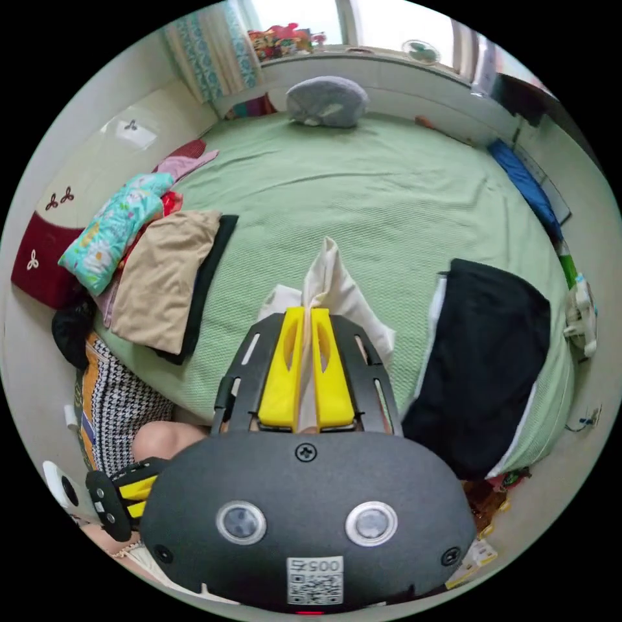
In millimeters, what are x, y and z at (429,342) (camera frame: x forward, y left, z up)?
(322, -236, -55)

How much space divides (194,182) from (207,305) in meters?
0.742

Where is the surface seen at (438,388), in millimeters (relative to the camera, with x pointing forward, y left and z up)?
(252, -215, -125)

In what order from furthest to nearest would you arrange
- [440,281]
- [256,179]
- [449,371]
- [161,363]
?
[256,179]
[161,363]
[440,281]
[449,371]

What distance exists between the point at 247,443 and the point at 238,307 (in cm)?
41.2

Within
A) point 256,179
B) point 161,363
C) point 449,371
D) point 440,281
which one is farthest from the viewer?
point 256,179

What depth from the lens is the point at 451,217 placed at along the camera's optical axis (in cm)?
40.9

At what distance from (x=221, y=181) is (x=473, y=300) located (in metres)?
0.947

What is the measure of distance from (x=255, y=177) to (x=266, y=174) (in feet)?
0.148

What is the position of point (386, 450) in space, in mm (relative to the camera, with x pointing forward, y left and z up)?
(44, -22, -42)

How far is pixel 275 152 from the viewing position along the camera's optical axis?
61.5 cm

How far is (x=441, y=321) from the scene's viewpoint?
0.302 meters

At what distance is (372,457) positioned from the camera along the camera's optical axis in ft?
0.140

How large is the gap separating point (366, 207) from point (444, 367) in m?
0.444

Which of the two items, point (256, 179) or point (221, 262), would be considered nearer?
point (221, 262)

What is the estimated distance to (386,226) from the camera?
0.426 m

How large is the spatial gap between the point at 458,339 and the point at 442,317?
57 mm

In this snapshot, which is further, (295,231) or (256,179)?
(256,179)

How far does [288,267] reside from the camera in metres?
0.431

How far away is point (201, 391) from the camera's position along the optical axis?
38.9 centimetres

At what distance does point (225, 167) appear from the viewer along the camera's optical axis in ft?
2.086

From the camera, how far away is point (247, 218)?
0.489 metres

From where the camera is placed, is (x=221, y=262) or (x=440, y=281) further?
(x=221, y=262)
